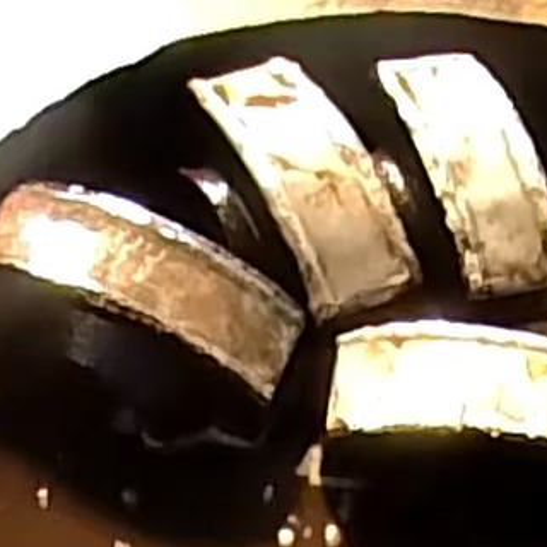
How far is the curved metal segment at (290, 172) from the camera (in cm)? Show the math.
Edges: (250, 67), (381, 304)
Actual size ≈ 14.6 cm
Size in pixels = √((381 - 250)² + (304 - 67)²) = 271 px
Focal length ≈ 1180 px
Distance from the camera = focal length × actual size / size in pixels = 1180 × 14.6 / 271 = 63.6 cm
